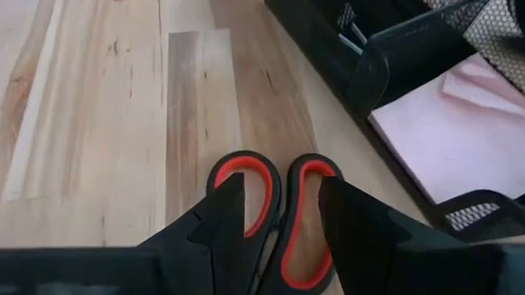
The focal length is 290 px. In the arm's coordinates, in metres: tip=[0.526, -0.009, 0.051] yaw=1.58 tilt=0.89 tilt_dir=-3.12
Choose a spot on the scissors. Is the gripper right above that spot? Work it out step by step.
Scissors: at (274, 207)
Spot straight below the gripper: (281, 212)
Offset right in the picture ≈ -0.004 m
Offset up in the picture ≈ 0.002 m
Picture right, in the arm's axes = (cos(yaw), sin(yaw)) = (cos(1.58), sin(1.58)) = (-0.009, 1.000)
Picture up, in the arm's axes = (-sin(yaw), cos(yaw)) = (-1.000, -0.009)
Move = offset right × picture right + offset up × picture up = -0.004 × (-0.009, 1.000) + 0.002 × (-1.000, -0.009) = (-0.002, -0.004) m
New position = tip + move = (0.526, -0.009) + (-0.002, -0.004) = (0.524, -0.013) m
Distance to move = √((-0.002)² + (-0.004)²) = 0.004 m
Lined up (within 0.02 m)? 0.004 < 0.02, so yes
